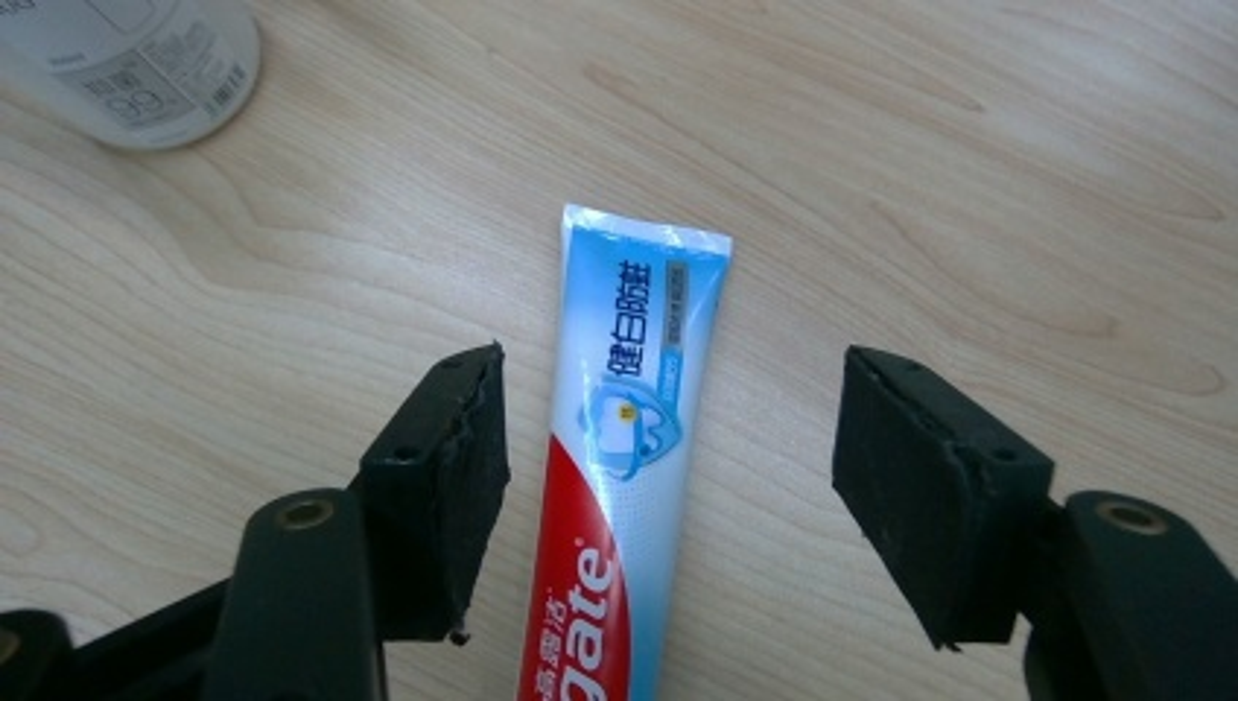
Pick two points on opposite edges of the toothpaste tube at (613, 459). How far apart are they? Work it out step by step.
True span: about 4.1 cm
Endpoints: (550, 453), (686, 466)
Span in the image = sqrt((686 - 550)^2 + (466 - 453)^2) = 137 px
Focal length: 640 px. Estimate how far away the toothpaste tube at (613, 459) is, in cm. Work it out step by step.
Depth = focal length * true span / span in the image = 640 * 4.1 / 137 = 19.2 cm
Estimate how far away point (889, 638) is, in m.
0.200
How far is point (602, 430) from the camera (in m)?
0.182
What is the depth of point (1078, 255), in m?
0.230
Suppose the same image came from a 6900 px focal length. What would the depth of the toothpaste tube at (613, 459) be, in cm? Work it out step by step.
Depth = focal length * true span / span in the image = 6900 * 4.1 / 137 = 206.5 cm
